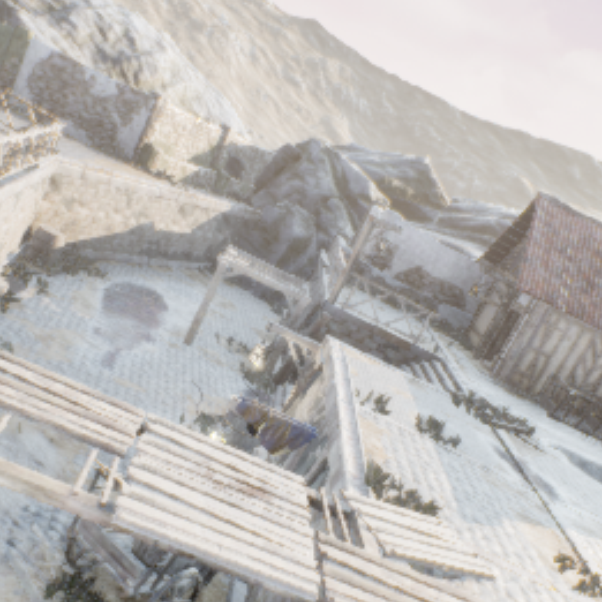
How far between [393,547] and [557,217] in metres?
19.4

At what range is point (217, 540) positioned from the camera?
6673 millimetres

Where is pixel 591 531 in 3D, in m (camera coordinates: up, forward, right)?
(-4.24, 13.34, 5.28)

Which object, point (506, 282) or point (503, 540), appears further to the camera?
point (506, 282)

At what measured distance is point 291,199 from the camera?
3831 centimetres

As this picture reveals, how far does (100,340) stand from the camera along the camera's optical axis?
67.2ft

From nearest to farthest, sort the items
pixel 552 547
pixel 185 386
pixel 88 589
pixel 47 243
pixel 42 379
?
pixel 42 379 → pixel 88 589 → pixel 552 547 → pixel 185 386 → pixel 47 243

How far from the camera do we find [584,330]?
930 inches

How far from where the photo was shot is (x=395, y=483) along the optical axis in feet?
36.1

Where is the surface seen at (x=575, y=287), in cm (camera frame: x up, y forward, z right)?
(36, 2399, 878)

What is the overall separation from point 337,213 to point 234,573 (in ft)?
106

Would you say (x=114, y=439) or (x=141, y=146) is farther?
(x=141, y=146)

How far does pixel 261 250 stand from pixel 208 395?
17.2 metres

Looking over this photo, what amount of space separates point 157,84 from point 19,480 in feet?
123

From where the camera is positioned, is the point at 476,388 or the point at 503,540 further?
the point at 476,388

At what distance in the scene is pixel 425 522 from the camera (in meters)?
9.87

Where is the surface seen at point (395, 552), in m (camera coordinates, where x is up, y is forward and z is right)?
(-2.84, 8.16, 1.06)

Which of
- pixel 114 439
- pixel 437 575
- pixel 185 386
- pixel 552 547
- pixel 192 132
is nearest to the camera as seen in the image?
pixel 114 439

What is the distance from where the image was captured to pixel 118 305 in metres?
24.3

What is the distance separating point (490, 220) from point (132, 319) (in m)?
26.6

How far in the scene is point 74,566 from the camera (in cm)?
1079

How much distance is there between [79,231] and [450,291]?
14533 millimetres

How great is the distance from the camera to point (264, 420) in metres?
12.0
